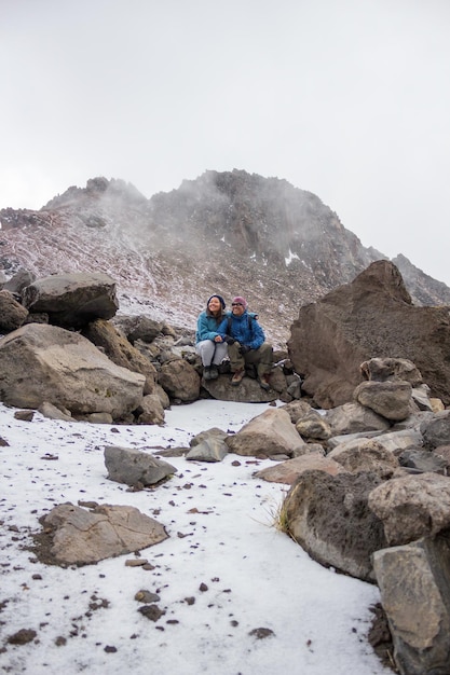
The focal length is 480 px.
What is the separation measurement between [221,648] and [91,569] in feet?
3.00

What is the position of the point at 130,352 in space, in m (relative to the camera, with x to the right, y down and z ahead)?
(-1.68, 0.26, 8.52)

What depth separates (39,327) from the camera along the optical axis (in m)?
6.64

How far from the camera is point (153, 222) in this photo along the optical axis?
40125 mm

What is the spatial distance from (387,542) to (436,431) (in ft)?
9.56

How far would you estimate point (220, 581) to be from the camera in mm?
2645

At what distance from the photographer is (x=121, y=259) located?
99.1 ft

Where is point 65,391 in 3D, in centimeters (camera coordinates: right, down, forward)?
(-203, 69, 612)

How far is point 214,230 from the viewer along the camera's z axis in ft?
134

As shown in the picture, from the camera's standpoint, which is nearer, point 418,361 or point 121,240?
point 418,361

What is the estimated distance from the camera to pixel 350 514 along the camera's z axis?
2.82 metres

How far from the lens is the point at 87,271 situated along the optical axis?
25.0m

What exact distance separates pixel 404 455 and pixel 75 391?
158 inches

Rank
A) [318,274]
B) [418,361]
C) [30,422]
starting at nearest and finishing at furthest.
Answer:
[30,422], [418,361], [318,274]

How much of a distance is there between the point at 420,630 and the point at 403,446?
3416mm

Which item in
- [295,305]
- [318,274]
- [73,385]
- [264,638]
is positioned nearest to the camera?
[264,638]

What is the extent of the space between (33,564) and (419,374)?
6.32m

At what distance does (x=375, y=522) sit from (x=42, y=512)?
2140 millimetres

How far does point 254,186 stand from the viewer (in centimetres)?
4431

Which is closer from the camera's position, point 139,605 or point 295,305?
point 139,605

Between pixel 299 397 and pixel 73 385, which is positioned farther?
pixel 299 397

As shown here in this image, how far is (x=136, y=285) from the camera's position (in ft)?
87.5

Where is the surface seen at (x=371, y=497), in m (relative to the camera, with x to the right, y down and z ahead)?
(0.78, 0.85, 2.55)
